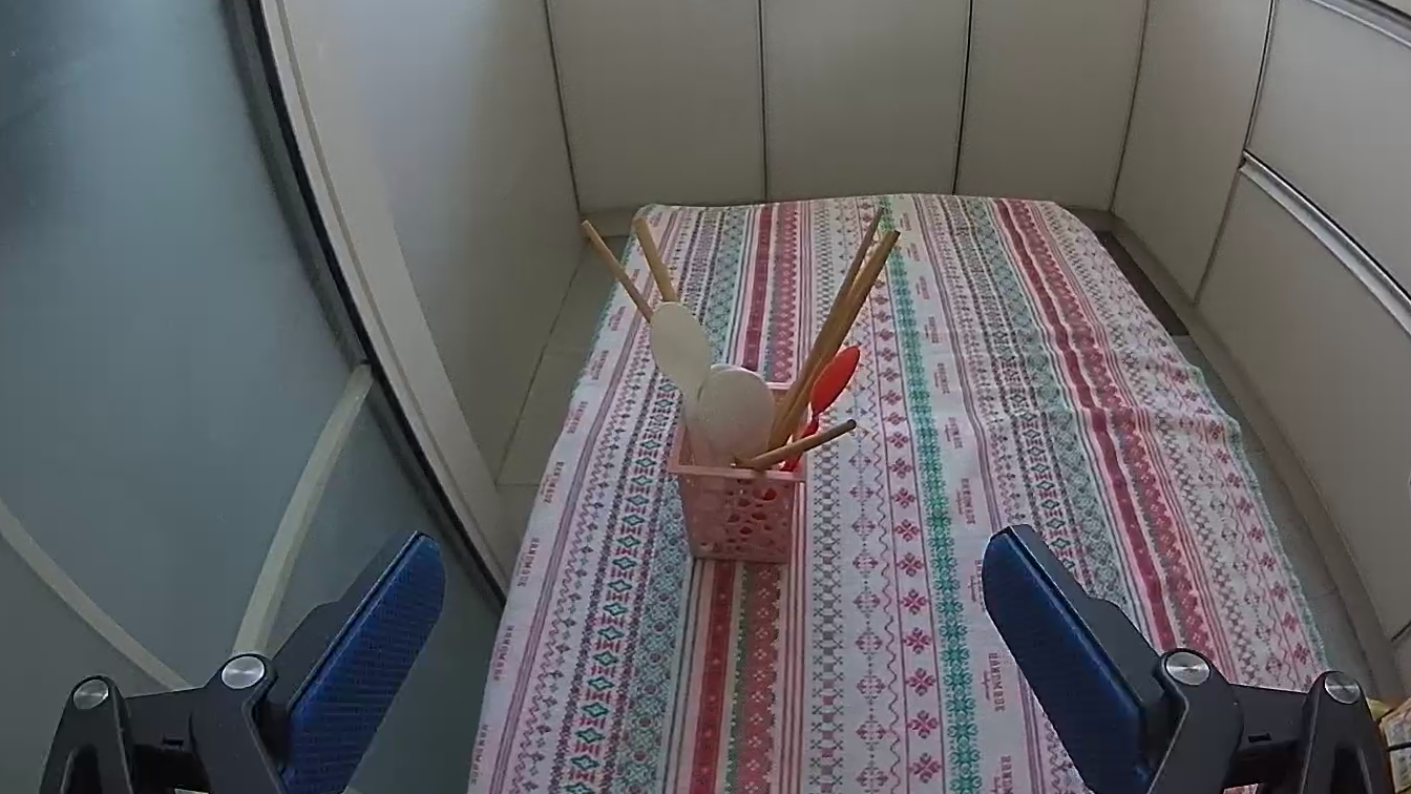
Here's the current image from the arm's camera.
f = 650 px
What's the spatial distance between the white spoon located at (733, 412) and the pink perforated holder located at (739, 516)? Give it in mm.
Answer:
around 68 millimetres
check: width of the white spoon located at (733, 412) < 110 millimetres? Answer yes or no.
Answer:
yes
